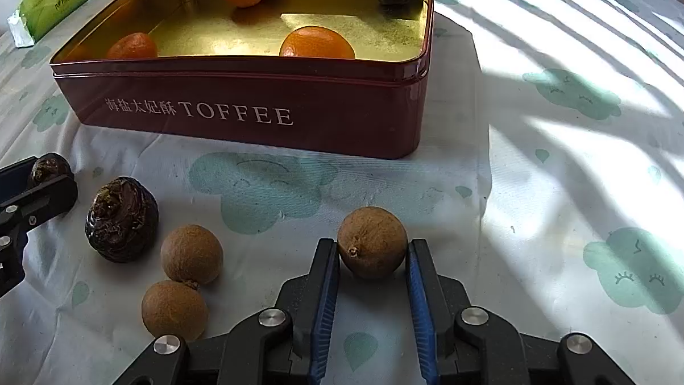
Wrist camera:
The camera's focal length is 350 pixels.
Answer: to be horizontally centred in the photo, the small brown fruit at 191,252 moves right.
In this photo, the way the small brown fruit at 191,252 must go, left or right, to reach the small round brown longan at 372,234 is right.
